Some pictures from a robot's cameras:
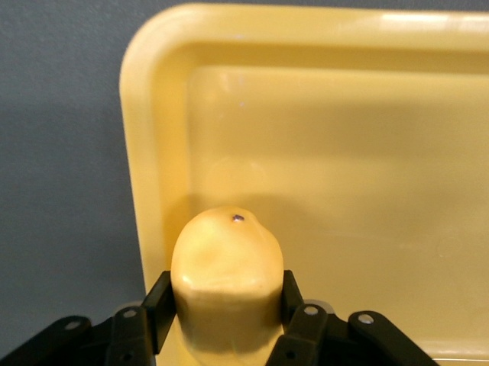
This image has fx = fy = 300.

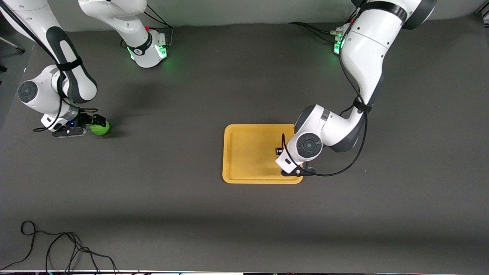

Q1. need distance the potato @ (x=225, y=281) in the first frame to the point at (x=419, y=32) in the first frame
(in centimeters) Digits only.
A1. 14.1

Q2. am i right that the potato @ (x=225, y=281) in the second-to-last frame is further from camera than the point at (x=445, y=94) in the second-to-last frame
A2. No

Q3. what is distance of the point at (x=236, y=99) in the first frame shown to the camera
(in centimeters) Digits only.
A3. 16.2

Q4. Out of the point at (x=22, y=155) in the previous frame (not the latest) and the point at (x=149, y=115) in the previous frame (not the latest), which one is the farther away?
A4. point at (x=22, y=155) in the previous frame (not the latest)

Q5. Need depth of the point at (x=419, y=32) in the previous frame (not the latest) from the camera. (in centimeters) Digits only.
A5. 13.3

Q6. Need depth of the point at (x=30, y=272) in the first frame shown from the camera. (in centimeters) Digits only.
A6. 21.1

